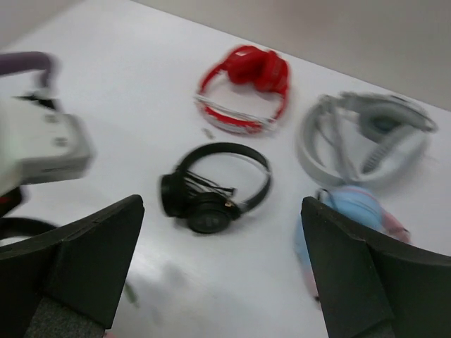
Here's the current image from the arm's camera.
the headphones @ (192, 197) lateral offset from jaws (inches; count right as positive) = -2
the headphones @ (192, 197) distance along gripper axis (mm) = 146
